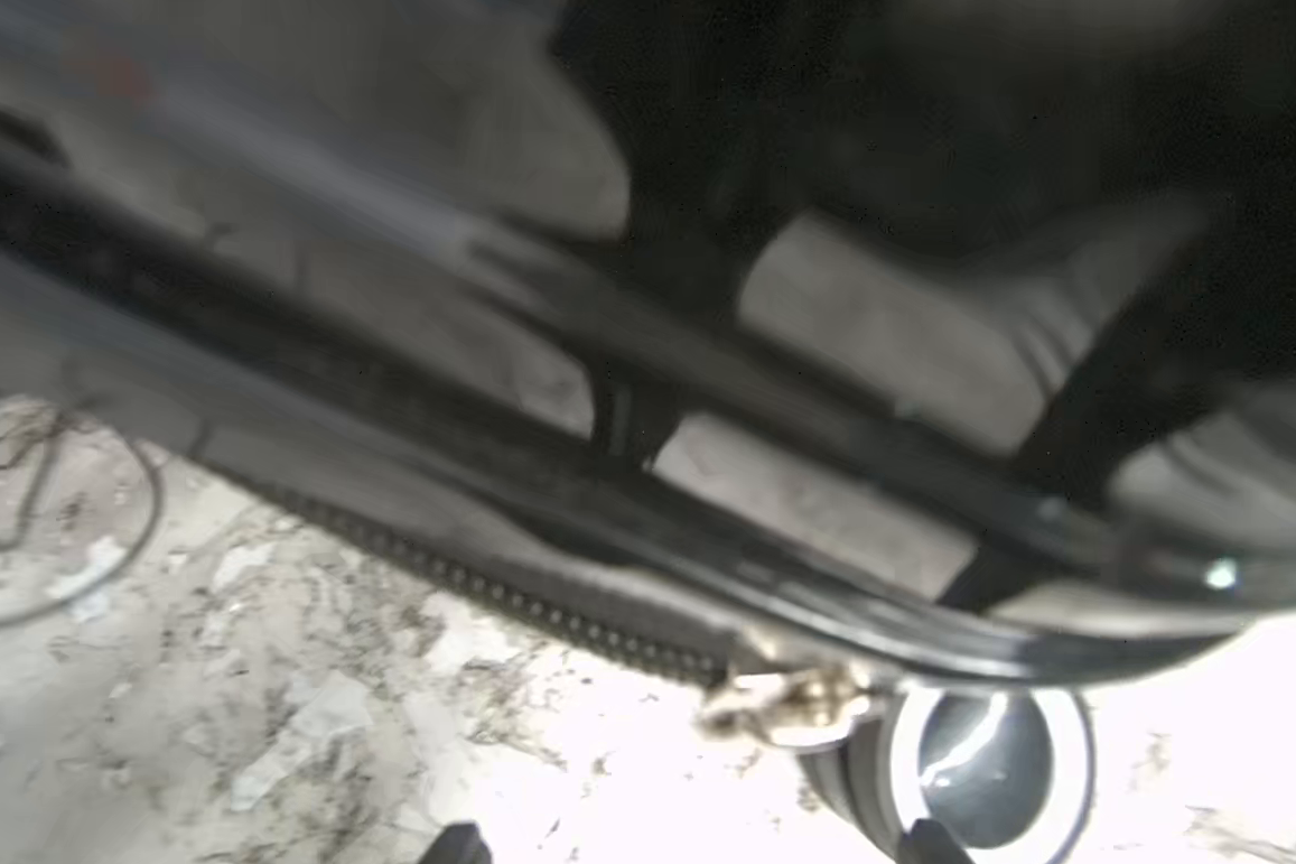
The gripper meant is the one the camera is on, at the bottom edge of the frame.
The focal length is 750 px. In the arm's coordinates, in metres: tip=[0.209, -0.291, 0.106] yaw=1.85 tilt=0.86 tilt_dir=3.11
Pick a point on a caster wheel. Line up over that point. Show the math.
Caster wheel: pixel (889, 777)
Spot straight below the gripper: (548, 782)
Offset right in the picture ≈ 0.071 m
Offset up in the picture ≈ 0.001 m
Picture right, in the arm's axes = (cos(yaw), sin(yaw)) = (cos(1.85), sin(1.85)) = (-0.276, 0.961)
Picture up, in the arm's axes = (-sin(yaw), cos(yaw)) = (-0.961, -0.276)
Move = offset right · picture right + offset up · picture up = 0.071 · (-0.276, 0.961) + 0.001 · (-0.961, -0.276) = (-0.021, 0.068) m
Goal = tip + move = (0.209, -0.291) + (-0.021, 0.068) = (0.188, -0.223) m
Distance to move = √((-0.021)² + 0.068²) = 0.071 m
Lined up already (within 0.02 m)? 0.071 ≥ 0.02, so no
